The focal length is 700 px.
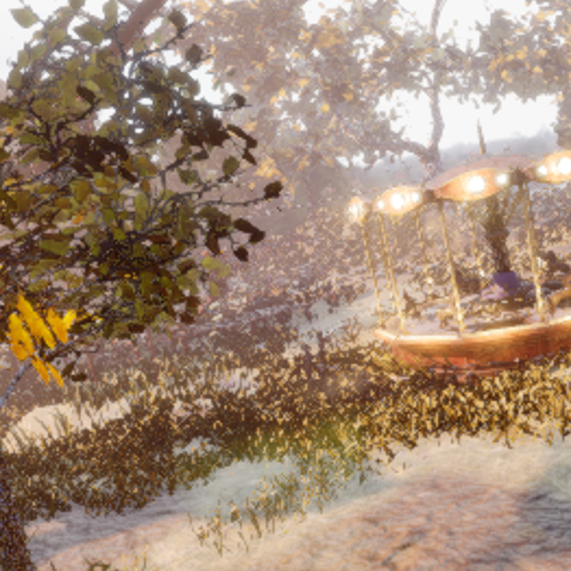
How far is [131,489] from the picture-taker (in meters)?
10.9

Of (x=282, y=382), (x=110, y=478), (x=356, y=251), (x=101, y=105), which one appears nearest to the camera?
(x=101, y=105)

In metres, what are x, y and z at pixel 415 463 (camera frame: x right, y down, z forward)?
(1.86, 2.52, 9.50)

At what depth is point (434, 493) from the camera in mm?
8357

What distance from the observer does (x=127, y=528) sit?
9682 millimetres

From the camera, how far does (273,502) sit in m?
9.37

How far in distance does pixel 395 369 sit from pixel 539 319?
413 centimetres

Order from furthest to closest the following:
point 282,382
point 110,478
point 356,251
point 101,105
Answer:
1. point 356,251
2. point 282,382
3. point 110,478
4. point 101,105

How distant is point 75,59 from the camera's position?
780 cm

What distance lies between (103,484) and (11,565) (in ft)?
16.1

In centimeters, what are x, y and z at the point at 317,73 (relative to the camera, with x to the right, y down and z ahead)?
(340, -1953, 6701)

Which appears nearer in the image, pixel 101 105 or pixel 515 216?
pixel 101 105

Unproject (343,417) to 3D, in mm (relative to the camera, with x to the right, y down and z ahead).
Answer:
(1073, 2364, 12138)

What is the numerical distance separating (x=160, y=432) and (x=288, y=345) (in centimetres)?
1084

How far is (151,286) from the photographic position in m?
5.41

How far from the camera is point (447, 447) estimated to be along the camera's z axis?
9.78 metres

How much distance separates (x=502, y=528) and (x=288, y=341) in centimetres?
2256

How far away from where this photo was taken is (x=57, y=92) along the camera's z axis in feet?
24.3

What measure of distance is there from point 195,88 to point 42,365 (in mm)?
2599

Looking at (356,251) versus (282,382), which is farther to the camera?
(356,251)

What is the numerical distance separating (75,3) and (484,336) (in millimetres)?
12695

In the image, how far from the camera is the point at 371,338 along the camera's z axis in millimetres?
26354
